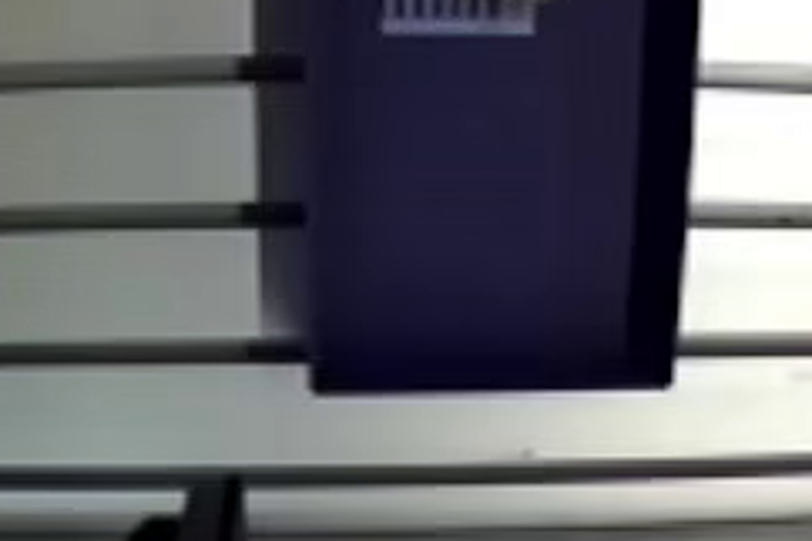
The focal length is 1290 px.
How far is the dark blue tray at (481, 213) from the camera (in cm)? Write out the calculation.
Physical size ≈ 12.6 cm
Edge pixels: (307, 68), (696, 68)
Apparent size = 696 − 307 = 389 px
Depth = focal length × physical size / apparent size = 1290 × 12.6 / 389 = 41.8 cm
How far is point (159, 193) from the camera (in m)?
0.43
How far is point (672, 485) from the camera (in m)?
0.48
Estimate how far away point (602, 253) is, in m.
0.44
